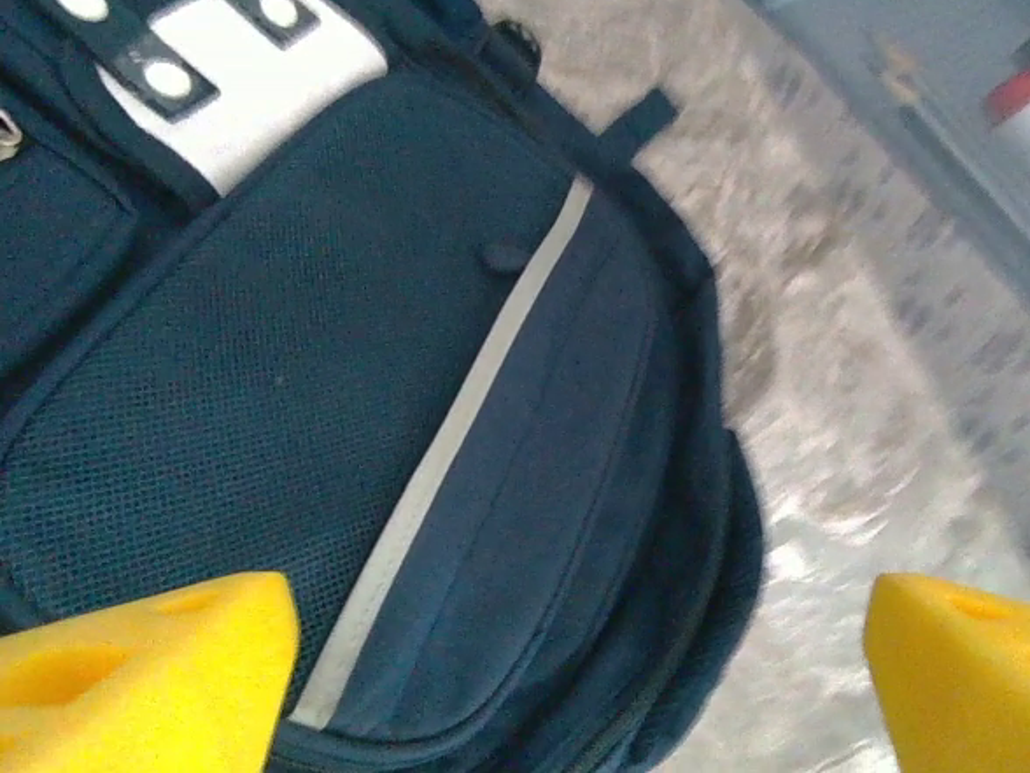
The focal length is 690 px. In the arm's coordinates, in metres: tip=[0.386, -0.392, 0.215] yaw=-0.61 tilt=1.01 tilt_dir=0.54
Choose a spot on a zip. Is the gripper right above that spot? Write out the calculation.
Zip: pixel (9, 132)
Where the gripper would land: (338, 643)
Offset right in the image ≈ -0.111 m
Offset up in the image ≈ 0.134 m
Image right, in the arm's axes = (cos(yaw), sin(yaw)) = (cos(-0.61), sin(-0.61)) = (0.820, -0.573)
Image up, in the arm's axes = (-sin(yaw), cos(yaw)) = (0.573, 0.820)
Move = offset right × image right + offset up × image up = -0.111 × (0.820, -0.573) + 0.134 × (0.573, 0.820) = (-0.014, 0.173) m
New position = tip + move = (0.386, -0.392) + (-0.014, 0.173) = (0.372, -0.219) m
Length of the move = √((-0.014)² + 0.173²) = 0.174 m
Lined up (within 0.02 m)? 0.174 ≥ 0.02, so no
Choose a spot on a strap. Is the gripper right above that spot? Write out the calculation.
Strap: pixel (321, 698)
Where the gripper would land: (338, 643)
Offset right in the image ≈ -0.002 m
Offset up in the image ≈ -0.013 m
Image right, in the arm's axes = (cos(yaw), sin(yaw)) = (cos(-0.61), sin(-0.61)) = (0.820, -0.573)
Image up, in the arm's axes = (-sin(yaw), cos(yaw)) = (0.573, 0.820)
Move = offset right × image right + offset up × image up = -0.002 × (0.820, -0.573) + (-0.013) × (0.573, 0.820) = (-0.009, -0.010) m
New position = tip + move = (0.386, -0.392) + (-0.009, -0.010) = (0.377, -0.402) m
Length of the move = √((-0.009)² + (-0.010)²) = 0.013 m
Lined up (within 0.02 m)? 0.013 < 0.02, so yes
